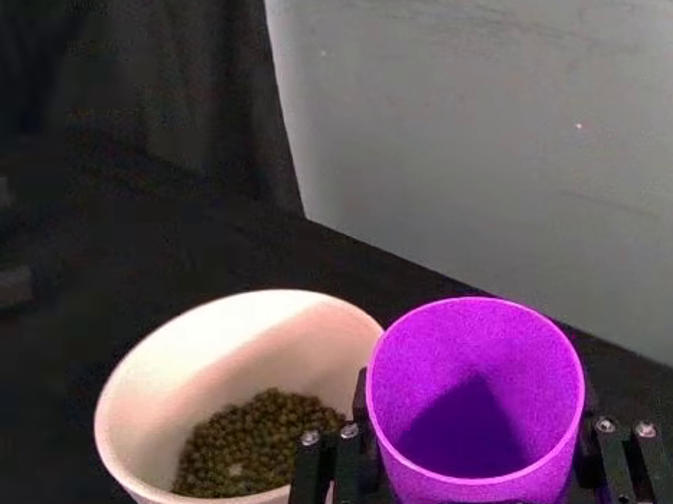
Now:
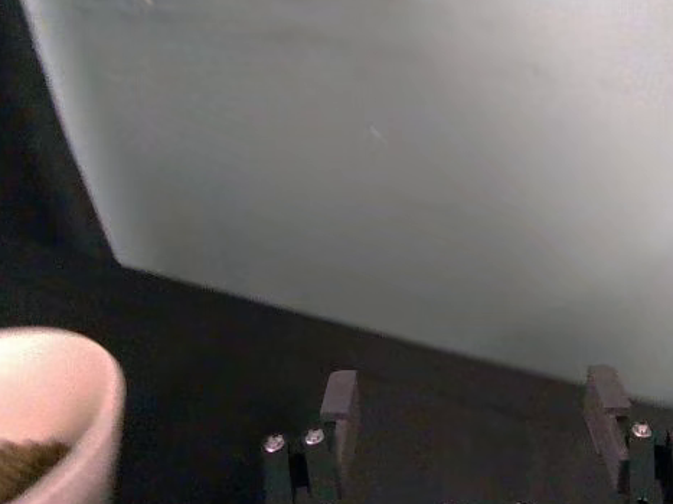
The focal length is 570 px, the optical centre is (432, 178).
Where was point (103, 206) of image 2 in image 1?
[297, 171]
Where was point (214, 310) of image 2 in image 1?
[435, 289]
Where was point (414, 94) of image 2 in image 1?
[629, 91]
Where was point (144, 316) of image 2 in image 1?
[372, 285]
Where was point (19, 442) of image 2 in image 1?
[288, 388]
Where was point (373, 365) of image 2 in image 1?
[601, 371]
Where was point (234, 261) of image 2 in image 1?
[412, 238]
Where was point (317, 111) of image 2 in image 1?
[520, 101]
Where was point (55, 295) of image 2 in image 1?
[291, 254]
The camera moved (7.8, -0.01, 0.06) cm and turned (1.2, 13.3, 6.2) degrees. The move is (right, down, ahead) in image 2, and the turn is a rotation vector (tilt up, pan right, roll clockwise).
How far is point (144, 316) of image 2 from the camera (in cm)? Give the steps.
Match in image 1: (372, 285)
Lens distortion: small
Without the rotation = (372, 285) rotated by (-1.2, -13.3, -6.2) degrees = (246, 317)
Shift in x = 246 - 144 = 102 px
Pixels from centre = 246 - 432 = -186 px
Depth = (focal length · move right - pixels from centre · move ahead) / shift = (570 · 7.8 - (-186) · 0.06) / 102 = (4446 - (-11.16)) / 102 = 4457.16 / 102 = 43.7 cm
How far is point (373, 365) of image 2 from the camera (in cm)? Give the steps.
Match in image 1: (601, 371)
Lens distortion: small
Without the rotation = (601, 371) rotated by (-1.2, -13.3, -6.2) degrees = (484, 364)
Shift in x = 484 - 373 = 111 px
Pixels from centre = 484 - 432 = 52 px
Depth = (focal length · move right - pixels from centre · move ahead) / shift = (570 · 7.8 - 52 · 0.06) / 111 = (4446 - 3.12) / 111 = 4442.88 / 111 = 40.0 cm
